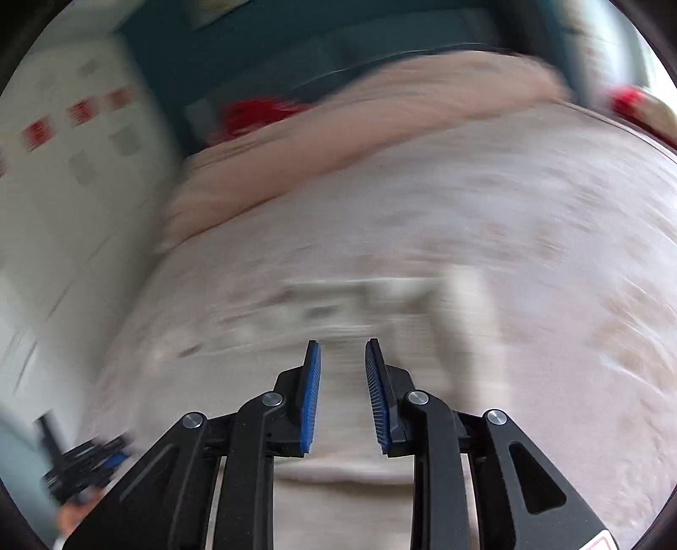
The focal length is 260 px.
Work out how much farther the spot at 388,229 lies from the camera than the spot at 318,493 does.
255 mm.
Which is nearer to us in this shot, the spot at 121,281 or the spot at 446,413?
The spot at 446,413.
The spot at 318,493 and the spot at 162,190: distance?
1965 mm.
Check whether the spot at 191,219 lies at a greater depth than the spot at 146,171. Return a boolean.
False
how far away is the spot at 446,413 from the spot at 121,281
1620 mm.
Distance from camera to the spot at 162,190: does it exceed 3300 mm? Return a boolean.
False
